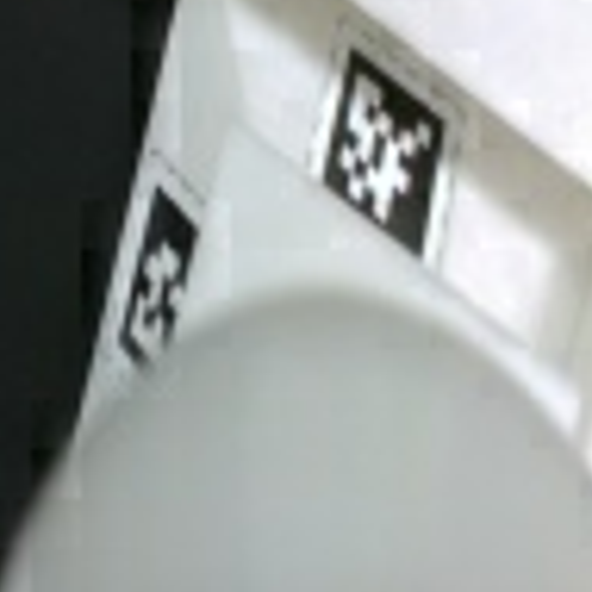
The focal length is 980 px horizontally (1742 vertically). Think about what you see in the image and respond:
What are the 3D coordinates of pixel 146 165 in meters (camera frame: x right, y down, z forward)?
(-0.029, -0.014, 0.192)

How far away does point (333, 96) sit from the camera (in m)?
0.185

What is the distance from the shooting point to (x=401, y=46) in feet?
0.617

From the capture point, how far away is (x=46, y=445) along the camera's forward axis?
0.682 ft

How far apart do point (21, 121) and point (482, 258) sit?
3.71 inches

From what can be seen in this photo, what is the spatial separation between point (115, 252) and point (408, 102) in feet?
0.206

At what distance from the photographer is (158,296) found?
0.617ft

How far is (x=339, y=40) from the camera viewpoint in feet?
0.610

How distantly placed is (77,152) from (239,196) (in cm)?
7.3

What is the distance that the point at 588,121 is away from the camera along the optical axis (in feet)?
0.564

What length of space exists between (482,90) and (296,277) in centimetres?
4.8

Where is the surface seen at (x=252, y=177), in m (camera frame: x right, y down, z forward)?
(-0.006, -0.009, 0.138)

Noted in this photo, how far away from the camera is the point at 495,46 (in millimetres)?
170

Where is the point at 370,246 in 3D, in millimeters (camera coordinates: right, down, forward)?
(11, -4, 140)

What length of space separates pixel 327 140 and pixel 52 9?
5.9cm

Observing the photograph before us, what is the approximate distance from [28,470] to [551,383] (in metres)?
0.114

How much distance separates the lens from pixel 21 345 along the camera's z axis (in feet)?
0.673

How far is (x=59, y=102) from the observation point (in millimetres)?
200
